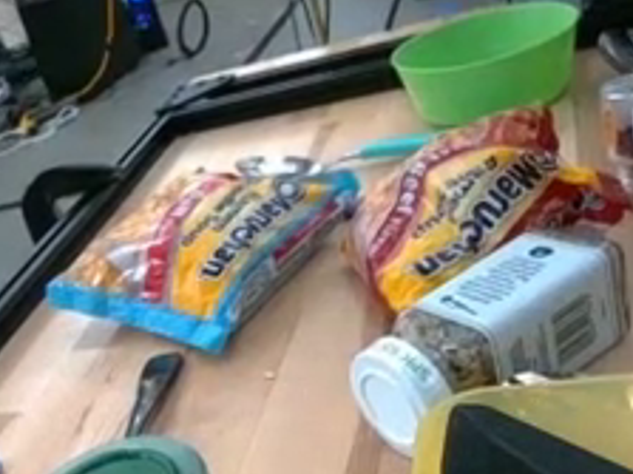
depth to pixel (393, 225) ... 429 mm
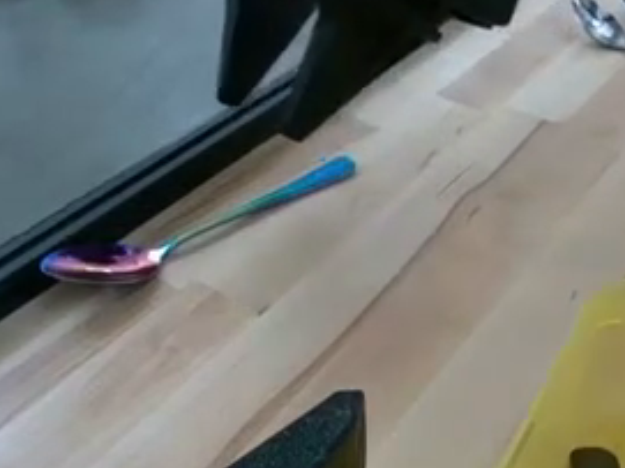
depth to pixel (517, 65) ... 528 mm
